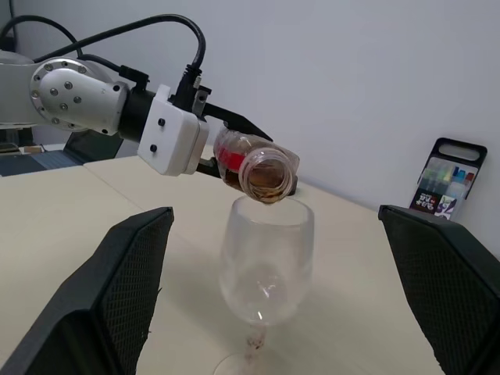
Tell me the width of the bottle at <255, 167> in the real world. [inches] about 1.6 in
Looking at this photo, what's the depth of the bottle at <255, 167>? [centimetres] about 21.3 cm
